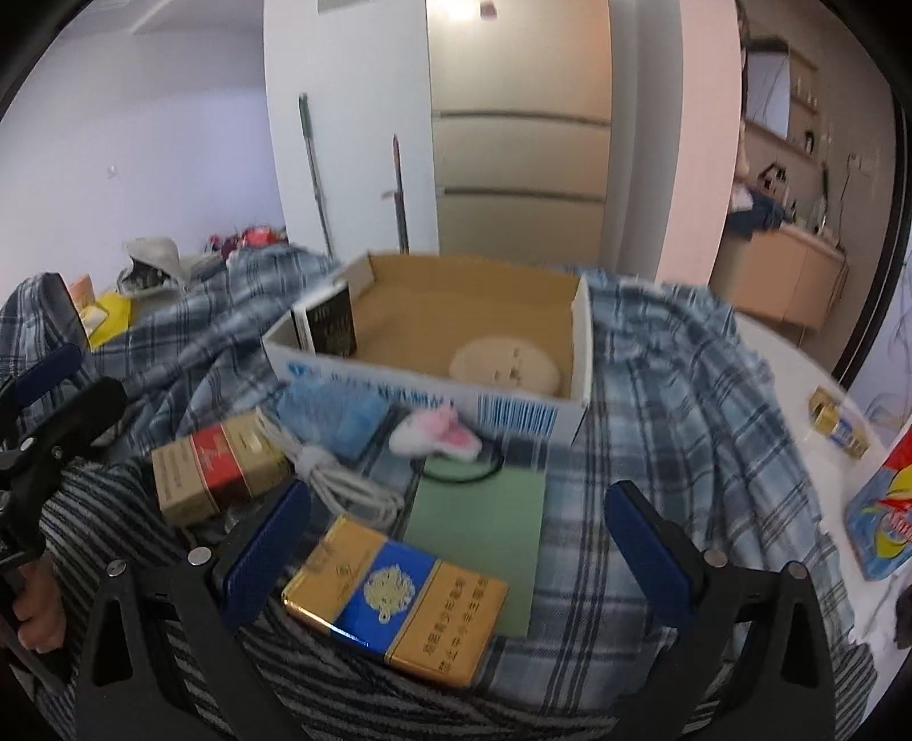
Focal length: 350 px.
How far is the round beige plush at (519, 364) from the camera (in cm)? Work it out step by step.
Actual size ~ 7.9 cm
Edges: (454, 354), (559, 371)
Size in the image = sqrt((559 - 454)**2 + (371 - 354)**2) = 106 px
Distance from the camera = focal length * actual size / size in the image = 350 * 7.9 / 106 = 26.1 cm
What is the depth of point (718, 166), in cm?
74.1
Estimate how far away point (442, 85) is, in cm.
72.2
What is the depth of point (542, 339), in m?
0.304
